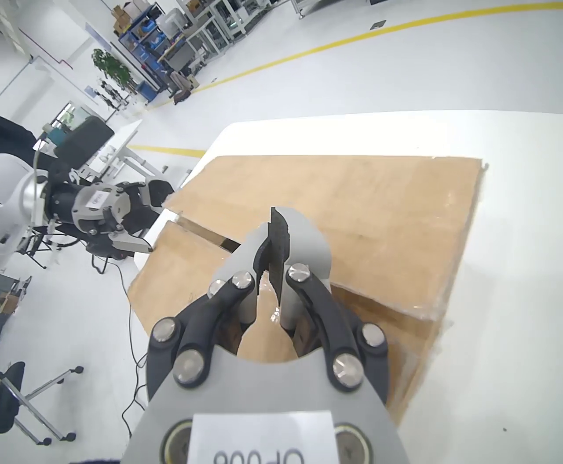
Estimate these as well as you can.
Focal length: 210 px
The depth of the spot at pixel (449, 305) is 0.2 meters.
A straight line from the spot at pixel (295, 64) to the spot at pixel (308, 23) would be 0.9 meters long.
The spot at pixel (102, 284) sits 2.0 meters from the camera.
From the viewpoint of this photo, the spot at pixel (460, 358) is 0.2 meters away.
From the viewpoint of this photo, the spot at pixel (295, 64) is 2.1 meters away.
